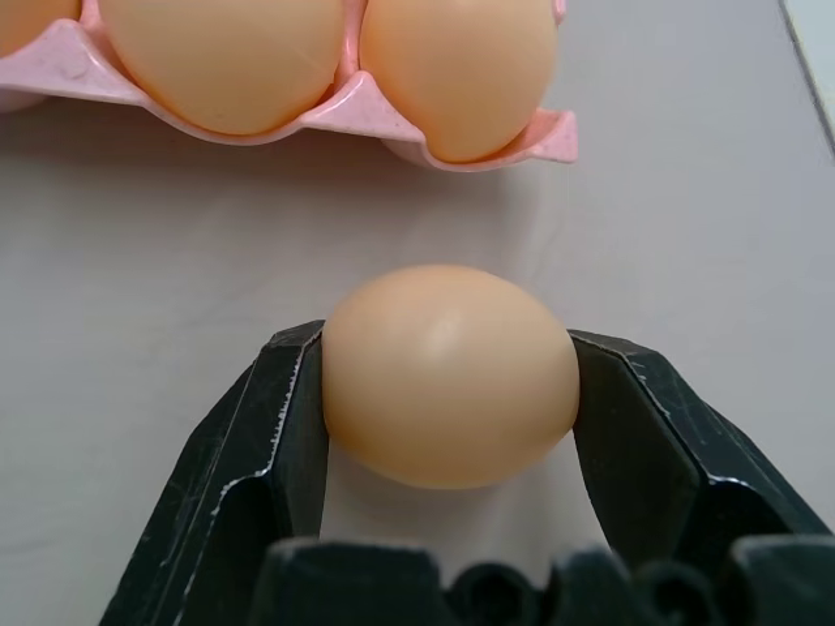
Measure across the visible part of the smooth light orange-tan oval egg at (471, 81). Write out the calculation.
True size ≈ 3.4 cm
Endpoints: (377, 81), (549, 81)
Apparent size = 549 − 377 = 172 px
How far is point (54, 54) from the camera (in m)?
0.08
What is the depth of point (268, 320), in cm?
10.5
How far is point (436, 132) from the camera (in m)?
0.10
